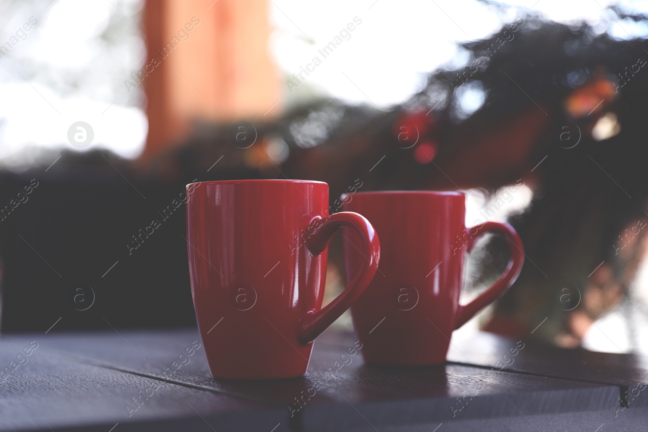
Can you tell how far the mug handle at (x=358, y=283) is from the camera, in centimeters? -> 49.6
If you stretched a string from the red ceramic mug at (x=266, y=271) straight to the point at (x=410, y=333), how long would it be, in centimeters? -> 11.7
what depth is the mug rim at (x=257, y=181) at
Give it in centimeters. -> 50.6
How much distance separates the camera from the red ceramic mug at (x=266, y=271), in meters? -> 0.507
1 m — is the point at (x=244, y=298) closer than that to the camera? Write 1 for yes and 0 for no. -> 1
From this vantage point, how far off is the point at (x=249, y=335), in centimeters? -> 51.3
